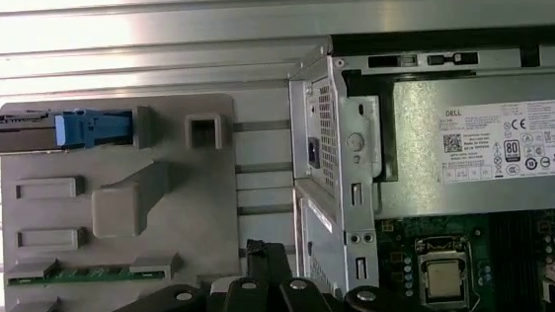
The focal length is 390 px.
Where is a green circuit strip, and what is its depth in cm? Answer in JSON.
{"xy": [101, 273], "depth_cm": 34.1}
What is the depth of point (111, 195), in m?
0.225
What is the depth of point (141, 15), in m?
0.375
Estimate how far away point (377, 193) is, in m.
0.215
